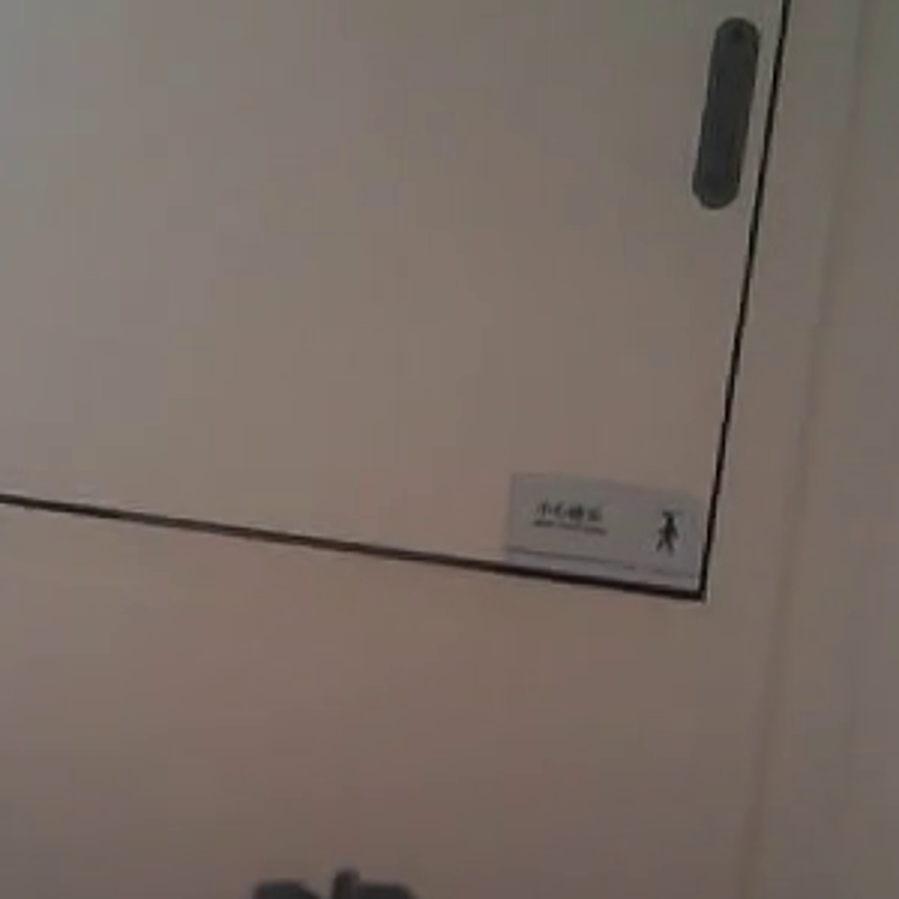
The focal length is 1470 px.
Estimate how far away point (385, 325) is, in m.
1.07
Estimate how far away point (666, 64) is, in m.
1.05
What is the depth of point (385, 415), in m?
1.07
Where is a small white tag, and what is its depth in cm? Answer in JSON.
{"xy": [567, 525], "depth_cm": 104.7}
